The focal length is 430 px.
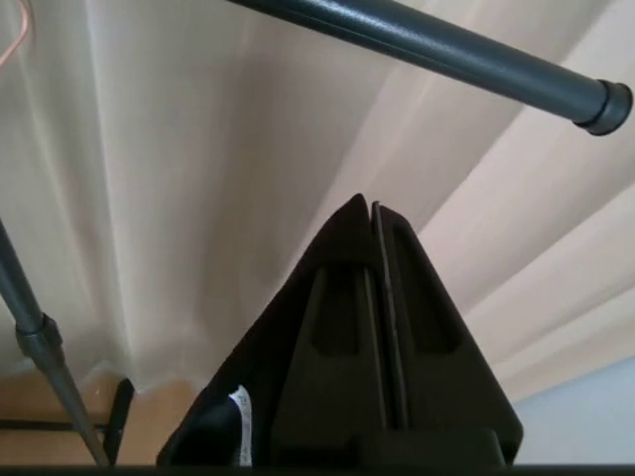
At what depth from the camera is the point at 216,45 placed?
43.6 centimetres

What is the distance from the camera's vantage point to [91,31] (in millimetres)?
354

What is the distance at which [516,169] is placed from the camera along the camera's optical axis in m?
0.492

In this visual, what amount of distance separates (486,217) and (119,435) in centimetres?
103.2

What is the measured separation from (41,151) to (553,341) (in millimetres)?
925

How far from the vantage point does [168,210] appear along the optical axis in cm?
61.0

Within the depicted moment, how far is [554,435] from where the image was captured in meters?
1.023

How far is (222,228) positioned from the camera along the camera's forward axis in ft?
2.252

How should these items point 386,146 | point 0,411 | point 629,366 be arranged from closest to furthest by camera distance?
point 386,146 → point 629,366 → point 0,411

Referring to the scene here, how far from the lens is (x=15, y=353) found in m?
1.063

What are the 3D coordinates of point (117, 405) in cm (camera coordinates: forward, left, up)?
(113.4, 51.2, -42.9)

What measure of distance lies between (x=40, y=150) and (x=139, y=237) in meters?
0.160

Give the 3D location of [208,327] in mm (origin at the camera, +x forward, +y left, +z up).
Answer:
(944, 232, -191)

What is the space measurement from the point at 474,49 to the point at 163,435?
123.0cm

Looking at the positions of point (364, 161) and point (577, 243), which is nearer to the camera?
point (364, 161)

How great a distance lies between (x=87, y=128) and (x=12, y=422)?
95.5 cm

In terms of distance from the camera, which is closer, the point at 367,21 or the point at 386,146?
the point at 367,21

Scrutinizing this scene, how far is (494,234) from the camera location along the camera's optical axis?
0.601m

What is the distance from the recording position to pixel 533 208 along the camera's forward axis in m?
0.548

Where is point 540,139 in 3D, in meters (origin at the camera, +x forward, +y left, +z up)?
(0.454, -0.239, 0.106)

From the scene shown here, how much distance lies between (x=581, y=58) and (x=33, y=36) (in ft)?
1.667

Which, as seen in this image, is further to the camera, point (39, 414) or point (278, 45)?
point (39, 414)

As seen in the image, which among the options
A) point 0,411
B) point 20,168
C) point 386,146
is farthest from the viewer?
point 0,411
